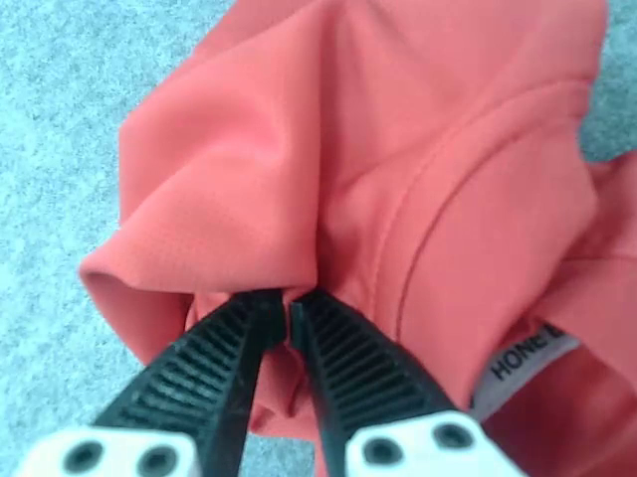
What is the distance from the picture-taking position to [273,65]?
11.4 centimetres

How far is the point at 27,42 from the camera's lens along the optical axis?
7.83 inches

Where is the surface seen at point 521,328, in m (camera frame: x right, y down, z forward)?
(0.047, 0.022, 0.103)

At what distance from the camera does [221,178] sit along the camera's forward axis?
0.114m

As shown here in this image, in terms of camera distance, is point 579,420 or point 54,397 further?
point 54,397

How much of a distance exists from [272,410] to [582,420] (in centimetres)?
8.1

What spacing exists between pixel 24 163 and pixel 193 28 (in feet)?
0.292

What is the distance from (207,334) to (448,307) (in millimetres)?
55

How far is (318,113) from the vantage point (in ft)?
0.384

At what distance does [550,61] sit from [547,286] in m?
0.053

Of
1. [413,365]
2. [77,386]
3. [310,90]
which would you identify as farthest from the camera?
[77,386]

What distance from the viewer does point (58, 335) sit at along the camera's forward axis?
0.540ft

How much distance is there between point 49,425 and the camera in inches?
6.24

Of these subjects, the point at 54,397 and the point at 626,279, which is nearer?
the point at 626,279

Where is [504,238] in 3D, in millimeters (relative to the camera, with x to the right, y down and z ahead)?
(42, 1, 100)

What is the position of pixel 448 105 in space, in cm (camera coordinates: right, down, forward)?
(3.4, -3.2, 11.4)

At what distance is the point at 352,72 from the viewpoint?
0.122 meters

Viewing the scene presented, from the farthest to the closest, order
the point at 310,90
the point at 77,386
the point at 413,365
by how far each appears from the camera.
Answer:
the point at 77,386 > the point at 310,90 > the point at 413,365

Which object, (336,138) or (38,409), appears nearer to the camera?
(336,138)

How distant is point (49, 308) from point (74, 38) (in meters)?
0.113

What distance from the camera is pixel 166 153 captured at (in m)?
0.124

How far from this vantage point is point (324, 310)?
11.2 cm

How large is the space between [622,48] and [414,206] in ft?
0.261
